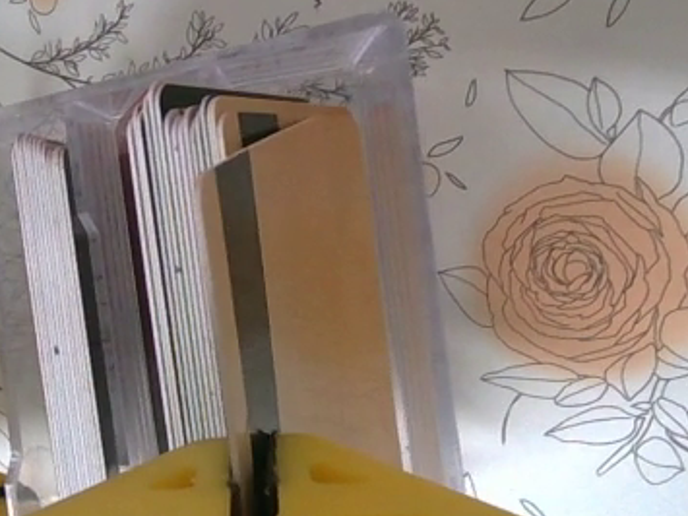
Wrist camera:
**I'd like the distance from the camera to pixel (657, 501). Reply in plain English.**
Measured from the camera, pixel (657, 501) is 17.1 cm away.

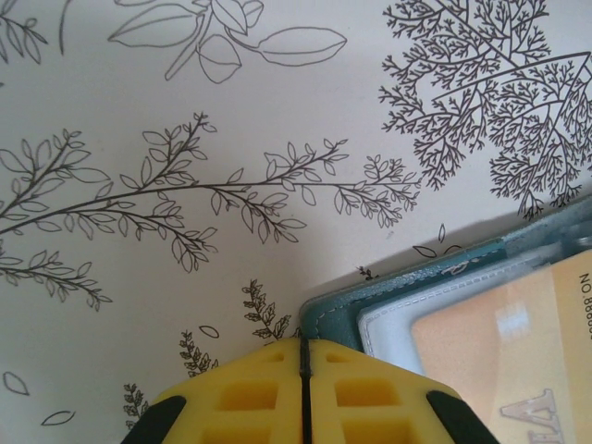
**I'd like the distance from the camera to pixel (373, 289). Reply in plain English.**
Measured from the camera, pixel (373, 289) is 9.2 cm away.

